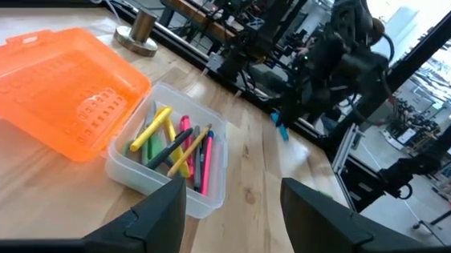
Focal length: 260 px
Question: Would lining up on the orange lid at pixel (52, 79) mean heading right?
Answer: Nope

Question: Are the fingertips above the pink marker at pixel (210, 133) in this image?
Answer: Nope.

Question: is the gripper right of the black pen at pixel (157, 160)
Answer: Yep

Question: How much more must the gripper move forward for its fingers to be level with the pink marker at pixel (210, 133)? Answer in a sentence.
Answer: In the gripper's forward direction, the gap from the tips to the pink marker at pixel (210, 133) measures 30.4 centimetres.

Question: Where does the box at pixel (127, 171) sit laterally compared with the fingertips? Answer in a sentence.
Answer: To line the gripper up with the box at pixel (127, 171), it needs to move 9.4 centimetres to the left.

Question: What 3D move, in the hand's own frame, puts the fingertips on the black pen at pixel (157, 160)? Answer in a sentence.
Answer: In the gripper frame, the offset from the fingertips to the black pen at pixel (157, 160) is 7.5 centimetres to the left, 6.1 centimetres down and 17.7 centimetres forward.

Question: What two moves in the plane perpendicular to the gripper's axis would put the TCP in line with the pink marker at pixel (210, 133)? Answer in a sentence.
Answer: Aligning the claw with the pink marker at pixel (210, 133) in gripper coordinates takes 1.6 centimetres to the left and 6.8 centimetres down.

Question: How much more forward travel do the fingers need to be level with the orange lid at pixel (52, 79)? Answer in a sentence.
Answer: The forward distance from the fingertips along the approach axis to the orange lid at pixel (52, 79) is 23.6 centimetres.

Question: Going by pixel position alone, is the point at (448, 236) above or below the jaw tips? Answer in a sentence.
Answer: The point at (448, 236) appears below the jaw tips in the picture.

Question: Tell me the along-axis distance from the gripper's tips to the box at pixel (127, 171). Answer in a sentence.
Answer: To be level with the box at pixel (127, 171), the gripper must still advance 13.0 centimetres.

